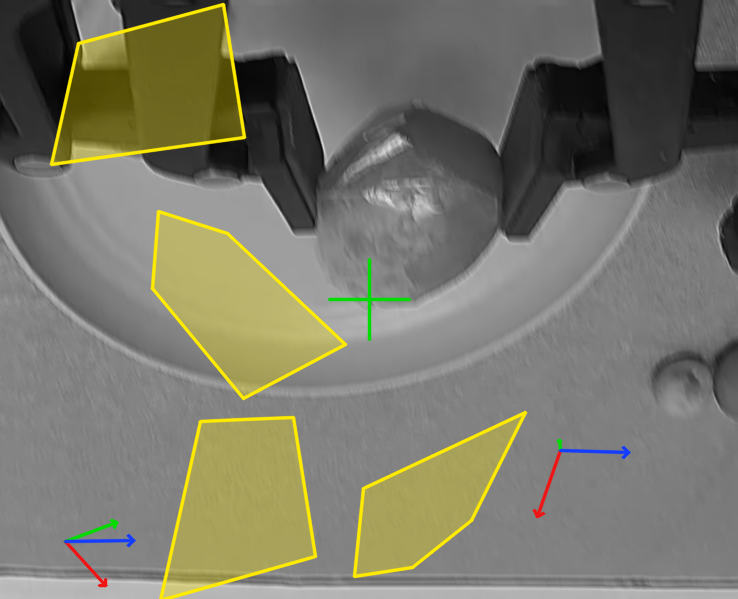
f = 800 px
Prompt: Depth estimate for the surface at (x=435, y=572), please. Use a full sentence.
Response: The image puts the surface at (x=435, y=572) at a depth of 0.454 meters.

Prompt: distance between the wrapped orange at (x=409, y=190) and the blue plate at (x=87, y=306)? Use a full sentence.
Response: The Euclidean distance from the wrapped orange at (x=409, y=190) to the blue plate at (x=87, y=306) measures 0.161 meters.

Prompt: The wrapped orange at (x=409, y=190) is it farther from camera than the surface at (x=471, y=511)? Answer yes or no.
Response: no

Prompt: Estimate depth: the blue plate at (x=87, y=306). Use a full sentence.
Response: Relative to the camera, the blue plate at (x=87, y=306) sits at a depth of 0.260 meters.

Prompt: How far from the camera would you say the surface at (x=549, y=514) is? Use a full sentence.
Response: From the viewpoint of this photo, the surface at (x=549, y=514) is 0.421 meters away.

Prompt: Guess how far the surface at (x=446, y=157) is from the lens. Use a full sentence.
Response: Looking through the camera, the surface at (x=446, y=157) is about 0.133 meters away.

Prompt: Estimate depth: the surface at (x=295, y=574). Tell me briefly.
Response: The scene depth at the surface at (x=295, y=574) is 0.440 meters.

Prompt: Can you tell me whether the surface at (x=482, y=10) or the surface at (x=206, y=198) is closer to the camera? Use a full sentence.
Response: Of the surface at (x=482, y=10) and the surface at (x=206, y=198), the one in front from the camera's view is the surface at (x=482, y=10).

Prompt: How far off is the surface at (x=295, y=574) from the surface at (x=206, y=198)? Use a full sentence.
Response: As the crow flies, the surface at (x=206, y=198) to the surface at (x=295, y=574) is 0.261 meters.

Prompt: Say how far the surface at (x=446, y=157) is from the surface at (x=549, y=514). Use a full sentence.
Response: Measured in 3D, the distance from the surface at (x=446, y=157) to the surface at (x=549, y=514) is 0.330 meters.

